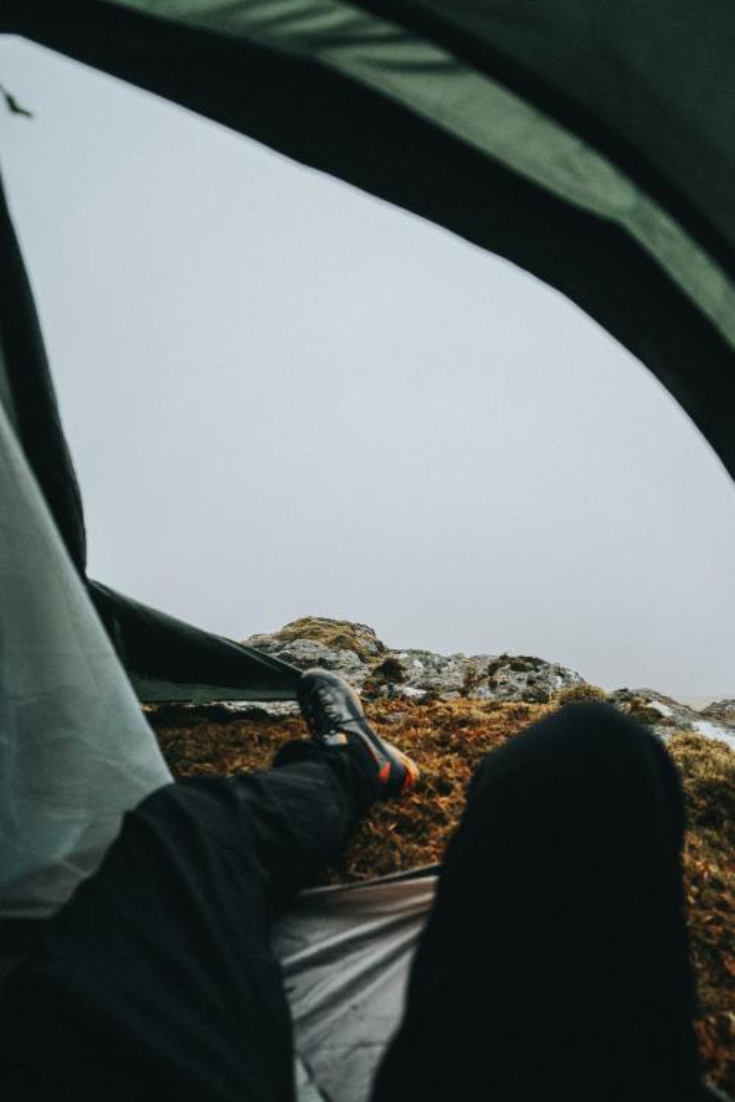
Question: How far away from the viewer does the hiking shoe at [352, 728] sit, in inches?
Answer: About 38.5 inches.

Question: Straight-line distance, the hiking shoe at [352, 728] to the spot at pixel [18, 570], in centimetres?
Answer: About 53.4 centimetres.

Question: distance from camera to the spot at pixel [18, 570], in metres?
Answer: About 0.758 metres.

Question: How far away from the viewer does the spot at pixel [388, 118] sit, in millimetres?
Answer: About 586 millimetres.

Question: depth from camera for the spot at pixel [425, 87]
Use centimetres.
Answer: About 56.7 centimetres.

